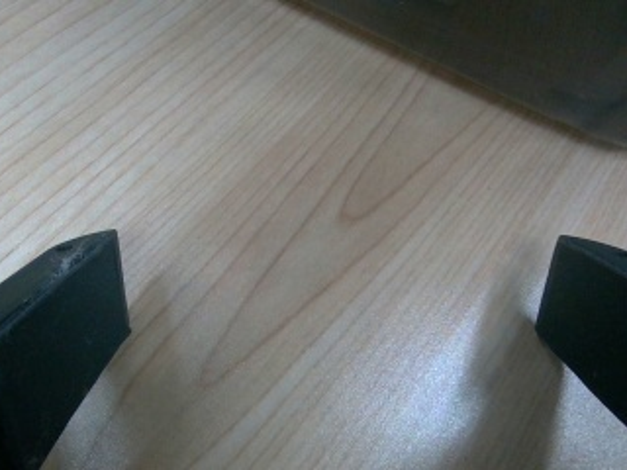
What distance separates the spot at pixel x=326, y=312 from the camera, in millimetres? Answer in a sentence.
It's 98 mm away.
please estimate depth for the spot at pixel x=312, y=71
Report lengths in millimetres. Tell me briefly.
Maybe 129 mm.
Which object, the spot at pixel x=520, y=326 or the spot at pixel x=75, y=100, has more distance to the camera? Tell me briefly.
The spot at pixel x=75, y=100, I'd say.
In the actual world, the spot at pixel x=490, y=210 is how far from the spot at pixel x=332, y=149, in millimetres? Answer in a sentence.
It's about 44 mm.
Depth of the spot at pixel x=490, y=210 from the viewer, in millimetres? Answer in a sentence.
It's roughly 112 mm from the lens.
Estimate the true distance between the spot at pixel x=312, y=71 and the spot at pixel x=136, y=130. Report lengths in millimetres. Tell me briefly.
roughly 55 mm
